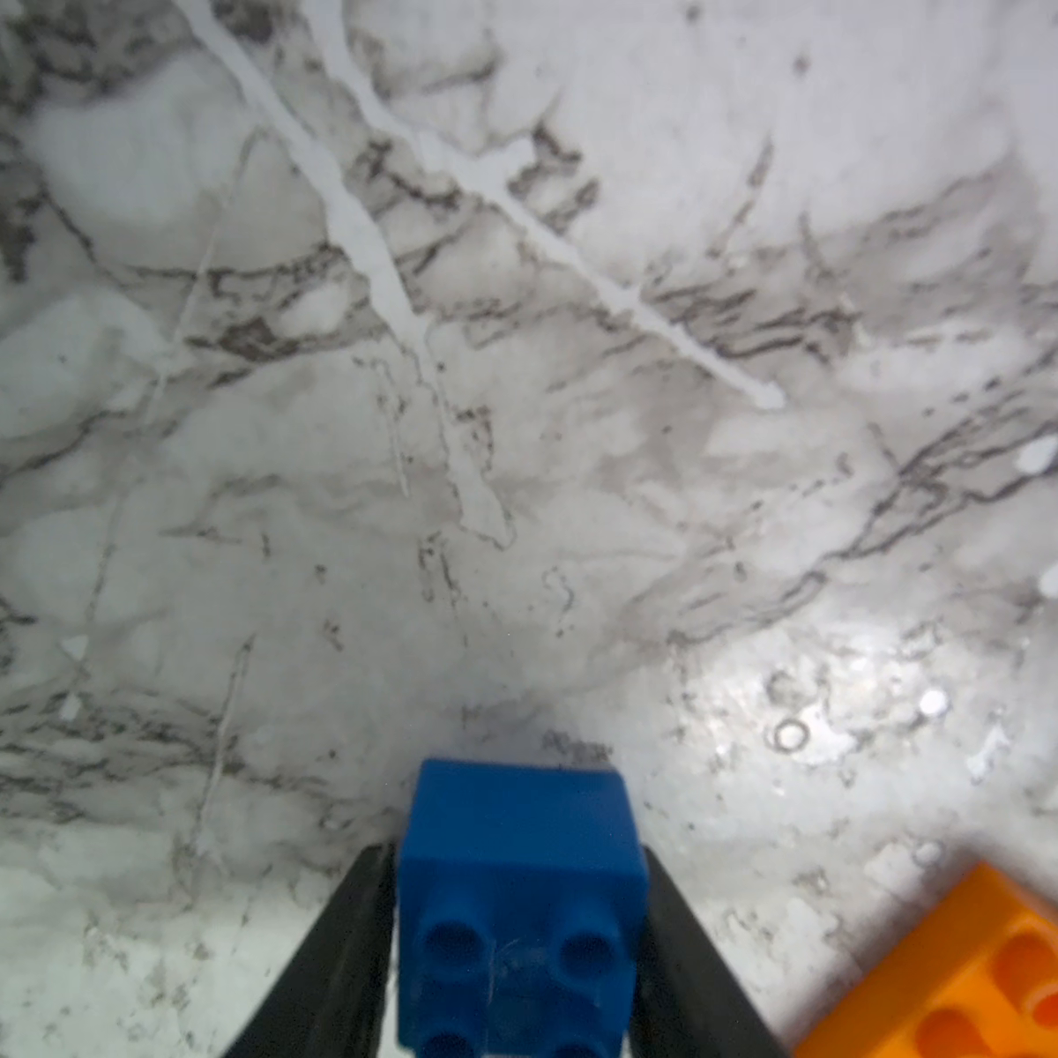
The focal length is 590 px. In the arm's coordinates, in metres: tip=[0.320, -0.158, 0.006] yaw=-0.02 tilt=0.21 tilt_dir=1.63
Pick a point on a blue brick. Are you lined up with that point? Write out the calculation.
Blue brick: pixel (522, 916)
Where the gripper would land: (494, 874)
Gap right in the picture: about 0.004 m
Gap up in the picture: about 0.014 m, after correcting for the viewing angle (in raw pixels, the point is below the landing spot)
Picture right, in the arm's axes = (cos(yaw), sin(yaw)) = (cos(-0.02), sin(-0.02)) = (1.000, -0.020)
Picture up, in the arm's axes = (-sin(yaw), cos(yaw)) = (0.020, 1.000)
Move = gap right * picture right + gap up * picture up = 0.004 * (1.000, -0.020) + 0.014 * (0.020, 1.000) = (0.004, 0.014) m
Target = tip + move = (0.320, -0.158) + (0.004, 0.014) = (0.324, -0.144) m
Distance to move = sqrt(0.004^2 + 0.014^2) = 0.015 m
Lined up (within 0.02 m)? 0.015 < 0.02, so yes
